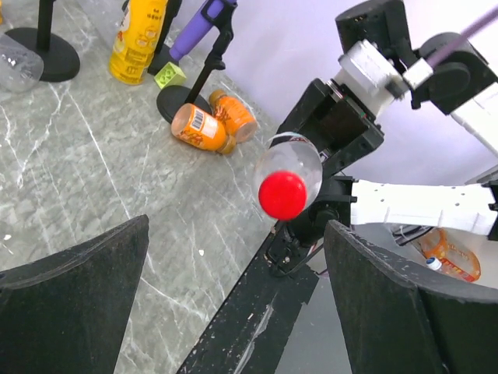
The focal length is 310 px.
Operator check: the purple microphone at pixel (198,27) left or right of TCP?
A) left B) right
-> A
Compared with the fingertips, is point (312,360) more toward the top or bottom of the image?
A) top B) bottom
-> B
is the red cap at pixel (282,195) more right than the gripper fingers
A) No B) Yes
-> B
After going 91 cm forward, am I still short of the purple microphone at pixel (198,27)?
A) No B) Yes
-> A
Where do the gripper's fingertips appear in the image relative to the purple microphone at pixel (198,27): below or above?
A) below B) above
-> A
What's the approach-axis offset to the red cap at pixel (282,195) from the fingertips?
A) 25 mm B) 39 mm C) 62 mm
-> B
